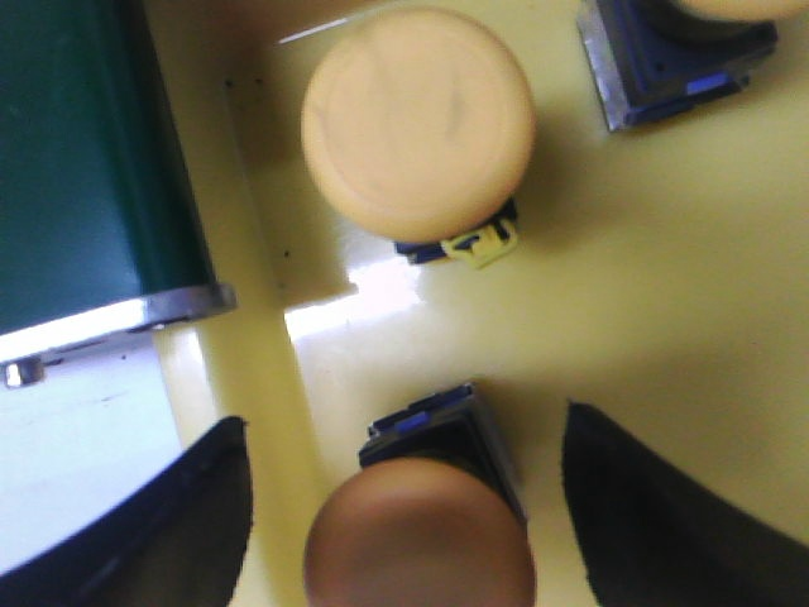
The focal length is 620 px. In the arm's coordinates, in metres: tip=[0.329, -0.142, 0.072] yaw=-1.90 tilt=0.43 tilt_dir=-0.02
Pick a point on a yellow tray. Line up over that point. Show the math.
Yellow tray: at (650, 297)
Going straight down, the gripper lands at: (416, 460)
Error right in the picture ~ 0.056 m
Error up in the picture ~ 0.031 m
Picture right, in the arm's axes = (cos(yaw), sin(yaw)) = (cos(-1.90), sin(-1.90)) = (-0.323, -0.946)
Picture up, in the arm's axes = (-sin(yaw), cos(yaw)) = (0.946, -0.323)
Move = error right * picture right + error up * picture up = 0.056 * (-0.323, -0.946) + 0.031 * (0.946, -0.323) = (0.011, -0.063) m
Target = tip + move = (0.329, -0.142) + (0.011, -0.063) = (0.340, -0.205) m
Distance to move = sqrt(0.011**2 + (-0.063)**2) = 0.064 m
Lined up before the move (within 0.02 m)? 0.064 >= 0.02, so no
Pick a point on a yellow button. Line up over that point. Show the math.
Yellow button: at (420, 125)
Going straight down, the gripper lands at: (416, 460)
Error right in the picture ~ 0.003 m
Error up in the picture ~ 0.058 m
Picture right, in the arm's axes = (cos(yaw), sin(yaw)) = (cos(-1.90), sin(-1.90)) = (-0.323, -0.946)
Picture up, in the arm's axes = (-sin(yaw), cos(yaw)) = (0.946, -0.323)
Move = error right * picture right + error up * picture up = 0.003 * (-0.323, -0.946) + 0.058 * (0.946, -0.323) = (0.054, -0.022) m
Target = tip + move = (0.329, -0.142) + (0.054, -0.022) = (0.383, -0.164) m
Distance to move = sqrt(0.054**2 + (-0.022)**2) = 0.058 m
Lined up before the move (within 0.02 m)? 0.058 >= 0.02, so no
